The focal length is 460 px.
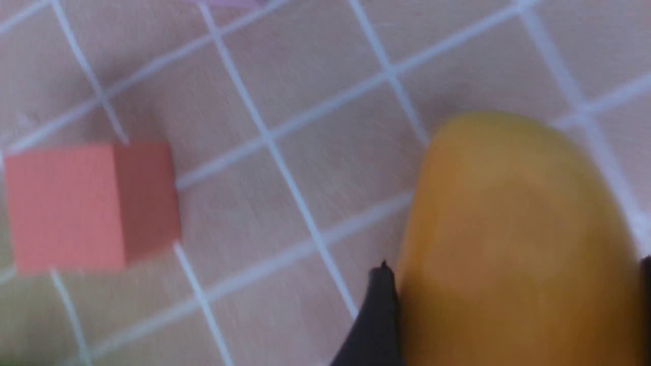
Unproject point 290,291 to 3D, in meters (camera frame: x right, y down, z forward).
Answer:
(-0.017, 0.037, 0.172)

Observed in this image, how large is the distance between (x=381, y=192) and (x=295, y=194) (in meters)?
0.032

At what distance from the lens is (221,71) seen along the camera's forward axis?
174mm

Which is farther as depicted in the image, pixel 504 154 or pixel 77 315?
pixel 77 315

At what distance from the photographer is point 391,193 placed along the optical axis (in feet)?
0.546

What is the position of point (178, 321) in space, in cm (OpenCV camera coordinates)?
(-6.1, 5.1, 18.0)

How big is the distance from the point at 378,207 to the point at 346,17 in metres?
0.070

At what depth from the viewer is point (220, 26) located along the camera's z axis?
0.568 feet

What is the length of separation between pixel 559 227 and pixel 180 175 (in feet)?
0.437

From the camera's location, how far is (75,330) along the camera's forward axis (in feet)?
0.606

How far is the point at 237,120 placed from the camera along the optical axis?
0.174m

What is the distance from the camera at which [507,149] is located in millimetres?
115

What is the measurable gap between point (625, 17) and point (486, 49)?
0.047 metres

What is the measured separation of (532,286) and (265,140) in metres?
0.109

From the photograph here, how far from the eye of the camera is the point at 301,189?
0.560 ft

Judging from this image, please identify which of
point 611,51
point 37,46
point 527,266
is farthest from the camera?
point 37,46

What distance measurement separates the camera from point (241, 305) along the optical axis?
175 millimetres

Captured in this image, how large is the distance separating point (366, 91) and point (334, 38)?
0.074ft

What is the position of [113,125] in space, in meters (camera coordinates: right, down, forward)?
(-0.087, -0.026, 0.181)

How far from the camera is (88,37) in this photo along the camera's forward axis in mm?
180

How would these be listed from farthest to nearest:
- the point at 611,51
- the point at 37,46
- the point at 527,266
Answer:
1. the point at 37,46
2. the point at 611,51
3. the point at 527,266

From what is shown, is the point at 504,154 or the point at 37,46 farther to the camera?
the point at 37,46

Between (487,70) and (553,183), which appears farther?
(487,70)
